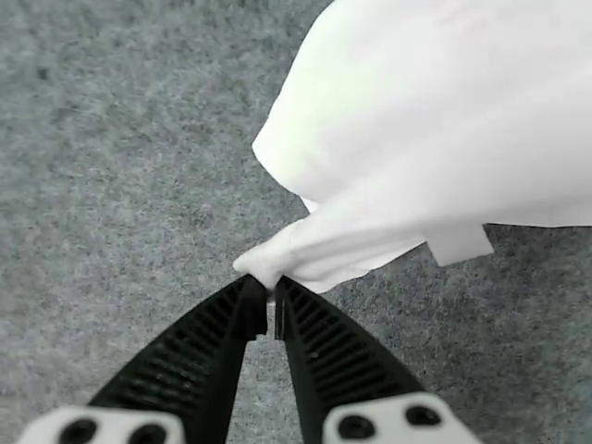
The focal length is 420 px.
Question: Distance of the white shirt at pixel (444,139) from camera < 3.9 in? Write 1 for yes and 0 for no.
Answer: 0

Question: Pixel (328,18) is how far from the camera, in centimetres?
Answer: Roughly 13.8 cm.

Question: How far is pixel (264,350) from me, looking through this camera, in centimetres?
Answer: Close to 18.6 cm.

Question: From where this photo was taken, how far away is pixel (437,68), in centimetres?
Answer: Approximately 13.6 cm.

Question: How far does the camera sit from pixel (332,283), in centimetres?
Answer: Pixel (332,283) sits about 15.8 cm away.

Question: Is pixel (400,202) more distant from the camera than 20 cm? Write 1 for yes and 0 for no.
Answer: 0

